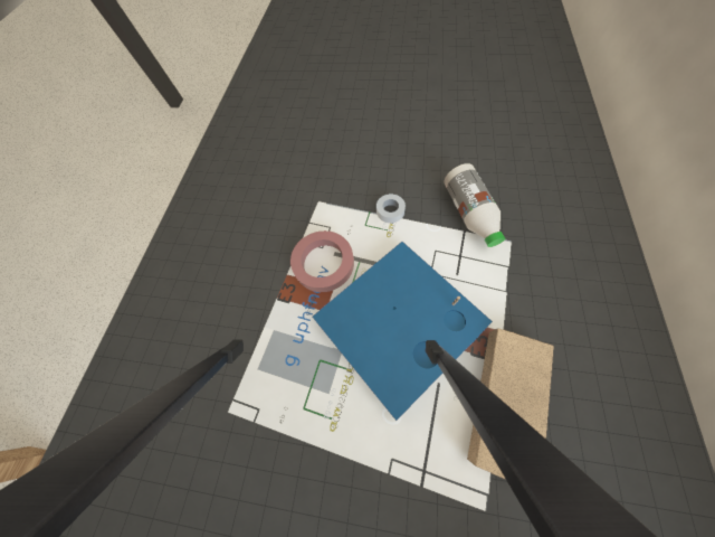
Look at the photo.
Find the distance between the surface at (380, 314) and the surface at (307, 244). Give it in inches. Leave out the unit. 7.4
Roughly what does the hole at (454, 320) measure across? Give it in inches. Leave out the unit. 1.3
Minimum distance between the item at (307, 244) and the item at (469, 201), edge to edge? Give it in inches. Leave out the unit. 8.4
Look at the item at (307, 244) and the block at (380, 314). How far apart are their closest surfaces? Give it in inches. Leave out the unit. 0.7
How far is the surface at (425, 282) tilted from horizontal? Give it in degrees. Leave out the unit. 0
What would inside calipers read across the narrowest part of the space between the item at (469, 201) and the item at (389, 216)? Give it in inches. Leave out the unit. 3.5
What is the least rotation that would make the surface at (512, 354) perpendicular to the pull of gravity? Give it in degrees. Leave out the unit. 0
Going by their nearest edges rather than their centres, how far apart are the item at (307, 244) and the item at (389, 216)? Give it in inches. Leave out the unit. 3.4
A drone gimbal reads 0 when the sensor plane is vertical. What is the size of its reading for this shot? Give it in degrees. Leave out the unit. 66
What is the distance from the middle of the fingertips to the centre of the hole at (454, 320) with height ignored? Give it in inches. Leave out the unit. 6.4
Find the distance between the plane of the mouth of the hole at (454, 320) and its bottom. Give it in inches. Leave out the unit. 0.2
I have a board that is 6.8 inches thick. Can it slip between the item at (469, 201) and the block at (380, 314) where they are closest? nope
